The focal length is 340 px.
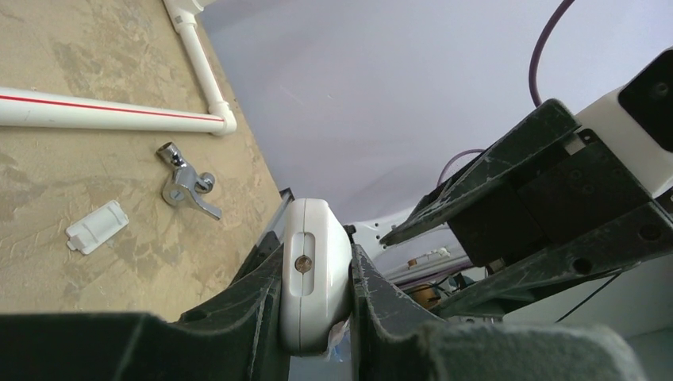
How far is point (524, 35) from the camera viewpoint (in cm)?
67.8

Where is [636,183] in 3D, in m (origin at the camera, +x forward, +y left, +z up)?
(0.167, -0.146, 0.005)

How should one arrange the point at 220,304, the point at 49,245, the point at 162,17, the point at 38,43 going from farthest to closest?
the point at 162,17 > the point at 38,43 > the point at 49,245 > the point at 220,304

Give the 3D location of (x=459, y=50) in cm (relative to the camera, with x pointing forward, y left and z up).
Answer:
(68.8, -24.0, 29.0)

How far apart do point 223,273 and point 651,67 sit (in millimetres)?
424

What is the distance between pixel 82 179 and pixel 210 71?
1.010 ft

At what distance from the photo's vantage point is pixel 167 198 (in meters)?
0.359

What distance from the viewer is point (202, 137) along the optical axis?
48.7 cm

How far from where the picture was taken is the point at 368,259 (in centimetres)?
12.3

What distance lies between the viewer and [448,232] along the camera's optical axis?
2.776 feet

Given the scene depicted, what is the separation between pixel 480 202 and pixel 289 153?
1.971ft

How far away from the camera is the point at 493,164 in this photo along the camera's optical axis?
18.9 centimetres

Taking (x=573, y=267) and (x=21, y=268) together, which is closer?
(x=573, y=267)

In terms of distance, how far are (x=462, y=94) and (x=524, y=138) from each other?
0.576 meters

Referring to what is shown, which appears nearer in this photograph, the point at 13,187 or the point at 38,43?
the point at 13,187

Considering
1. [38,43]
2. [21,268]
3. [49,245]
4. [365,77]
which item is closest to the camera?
[21,268]

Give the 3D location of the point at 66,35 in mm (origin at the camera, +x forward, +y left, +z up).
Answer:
(309, 252, 145)

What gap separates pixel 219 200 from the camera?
47.4cm

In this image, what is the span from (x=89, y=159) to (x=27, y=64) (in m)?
0.081

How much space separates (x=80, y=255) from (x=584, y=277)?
0.325m

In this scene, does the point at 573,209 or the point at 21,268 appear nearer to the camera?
the point at 573,209

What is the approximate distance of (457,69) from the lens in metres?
0.698

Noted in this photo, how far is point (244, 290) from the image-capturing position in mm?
91
